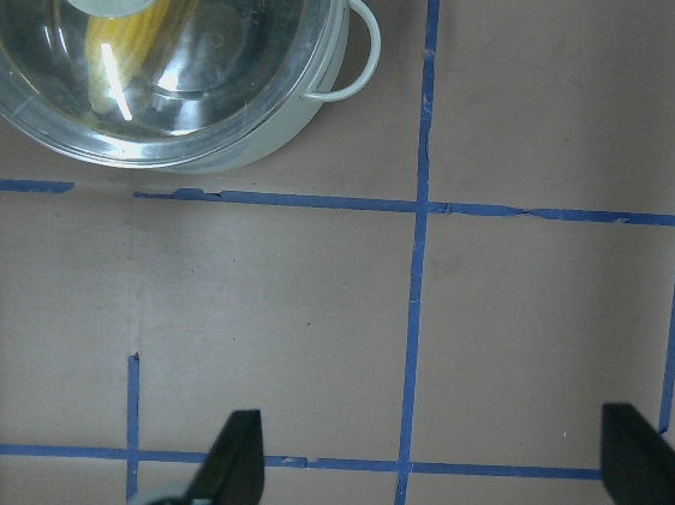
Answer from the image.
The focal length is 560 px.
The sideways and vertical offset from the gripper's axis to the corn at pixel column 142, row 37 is 0.186 meters left and 0.164 meters up.
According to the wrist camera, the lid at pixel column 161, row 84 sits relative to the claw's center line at 0.135 meters up.
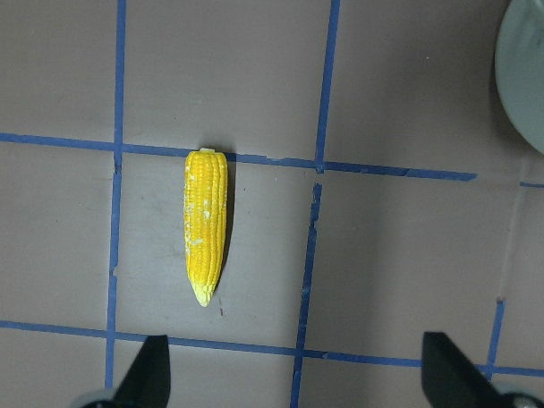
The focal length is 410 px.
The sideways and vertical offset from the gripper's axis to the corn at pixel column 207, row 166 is 0.072 meters left and 0.056 meters up.
